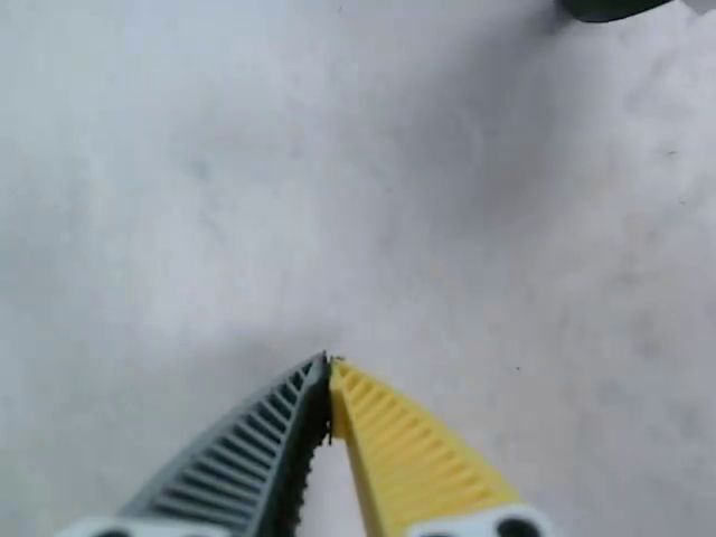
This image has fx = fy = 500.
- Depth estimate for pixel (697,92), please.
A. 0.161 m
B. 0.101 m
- A
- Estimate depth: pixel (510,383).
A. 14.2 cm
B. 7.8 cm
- A
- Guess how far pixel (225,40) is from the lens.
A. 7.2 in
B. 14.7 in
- A
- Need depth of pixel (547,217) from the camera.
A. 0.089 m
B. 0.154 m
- B
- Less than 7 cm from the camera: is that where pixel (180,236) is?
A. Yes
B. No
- B
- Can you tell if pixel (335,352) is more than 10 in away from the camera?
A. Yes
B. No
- B
